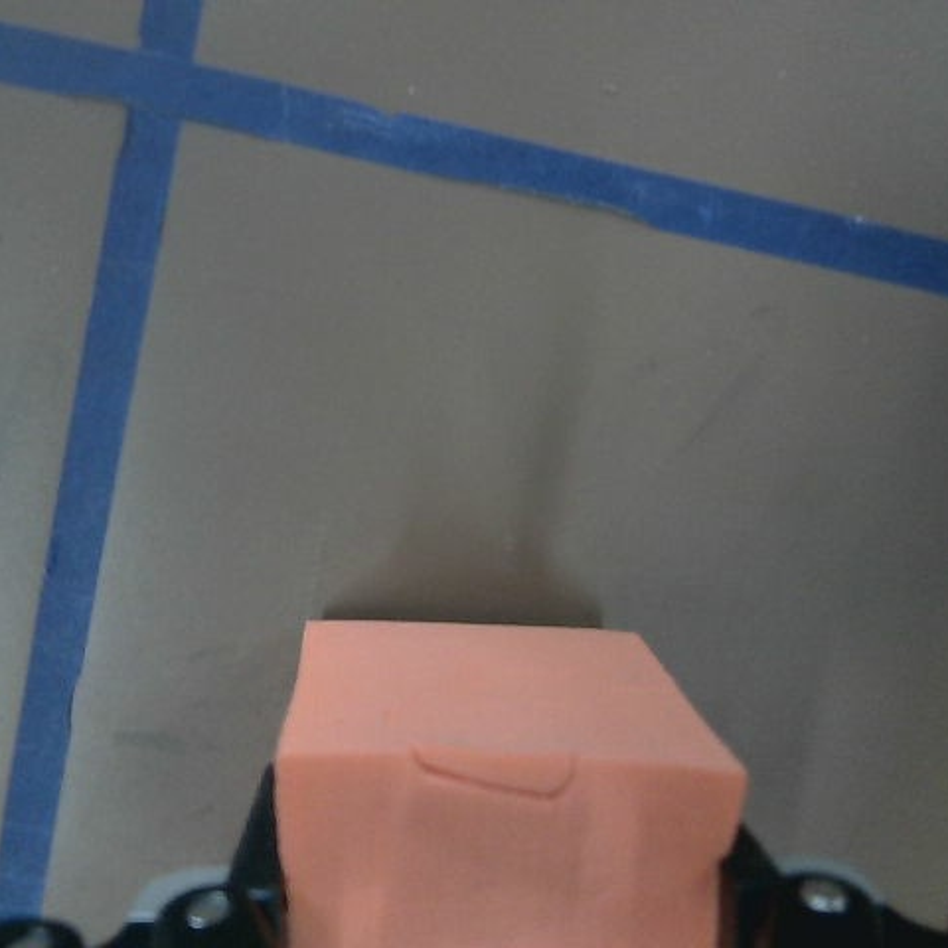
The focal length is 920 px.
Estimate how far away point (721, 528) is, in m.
0.18
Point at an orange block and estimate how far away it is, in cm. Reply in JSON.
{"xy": [492, 785], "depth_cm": 11.9}
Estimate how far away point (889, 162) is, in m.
0.17
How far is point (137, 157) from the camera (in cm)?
16.4
